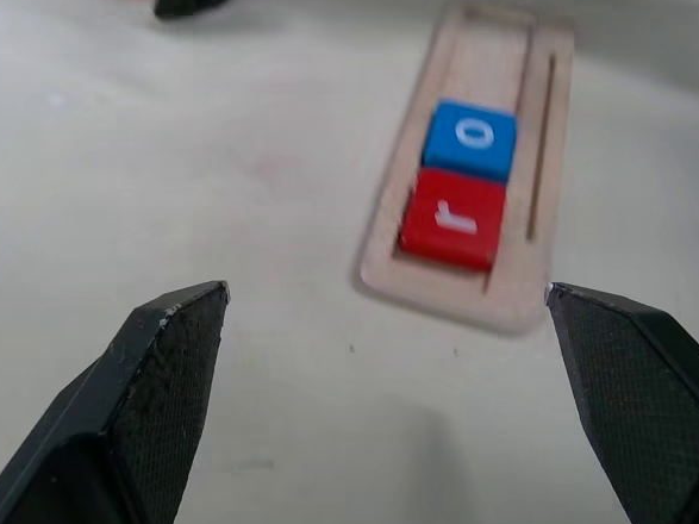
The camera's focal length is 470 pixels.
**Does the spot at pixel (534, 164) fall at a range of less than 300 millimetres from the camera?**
Yes

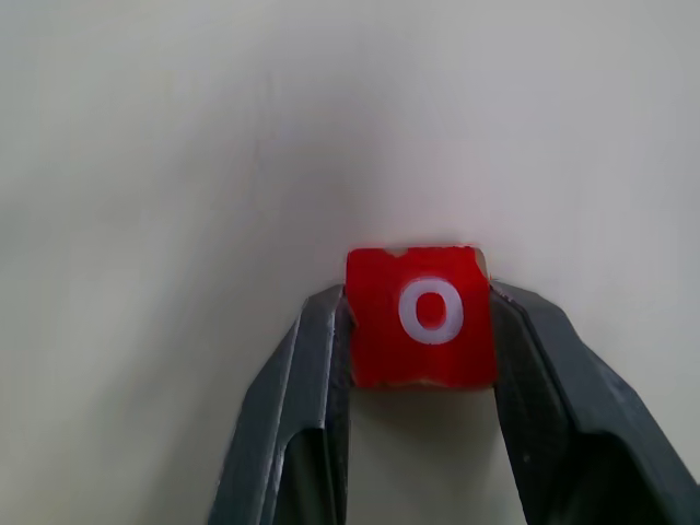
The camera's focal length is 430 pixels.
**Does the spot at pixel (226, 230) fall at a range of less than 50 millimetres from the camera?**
No

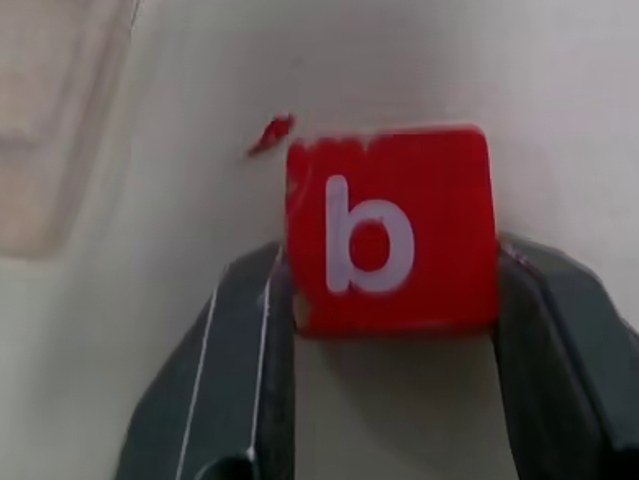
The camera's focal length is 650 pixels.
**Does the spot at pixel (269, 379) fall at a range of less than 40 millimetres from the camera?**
No

